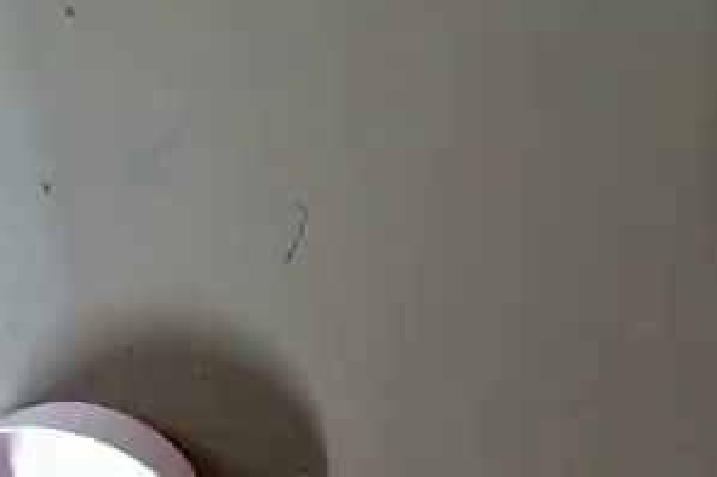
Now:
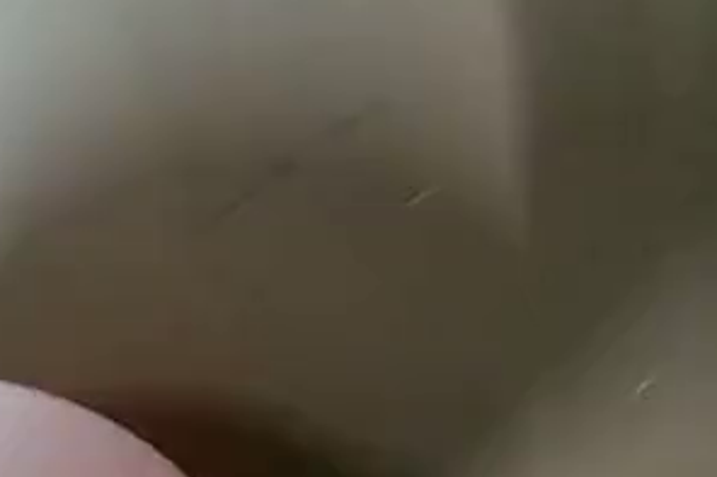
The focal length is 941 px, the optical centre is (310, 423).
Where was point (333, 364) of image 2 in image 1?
[167, 438]
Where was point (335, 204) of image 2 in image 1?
[172, 361]
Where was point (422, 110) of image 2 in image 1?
[212, 324]
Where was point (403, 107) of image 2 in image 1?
[204, 322]
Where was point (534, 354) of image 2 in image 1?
[264, 441]
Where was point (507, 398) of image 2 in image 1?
[252, 462]
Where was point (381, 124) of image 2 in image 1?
[194, 328]
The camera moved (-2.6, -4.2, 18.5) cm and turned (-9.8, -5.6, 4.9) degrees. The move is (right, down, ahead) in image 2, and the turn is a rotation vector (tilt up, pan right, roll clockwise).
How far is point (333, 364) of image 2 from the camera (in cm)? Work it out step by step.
Same point in image 1: (167, 438)
Lens distortion: small
Without the rotation = (167, 438) rotated by (9.8, 5.6, -4.9) degrees = (254, 285)
Disparity in x = 254 - 333 = -79 px
Pixels from centre = 254 - 310 = -56 px
Depth = (focal length * move right - pixels from centre * move ahead) / disparity = (941 * (-2.6) - (-56) * 18.5) / (-79) = (-2446.6 - (-1036)) / (-79) = -1410.6 / (-79) = 17.9 cm
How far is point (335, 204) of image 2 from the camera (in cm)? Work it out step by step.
Same point in image 1: (172, 361)
Lens distortion: small
Without the rotation = (172, 361) rotated by (9.8, 5.6, -4.9) degrees = (251, 206)
Disparity in x = 251 - 335 = -84 px
Pixels from centre = 251 - 310 = -59 px
Depth = (focal length * move right - pixels from centre * move ahead) / disparity = (941 * (-2.6) - (-59) * 18.5) / (-84) = (-2446.6 - (-1091.5)) / (-84) = -1355.1 / (-84) = 16.1 cm
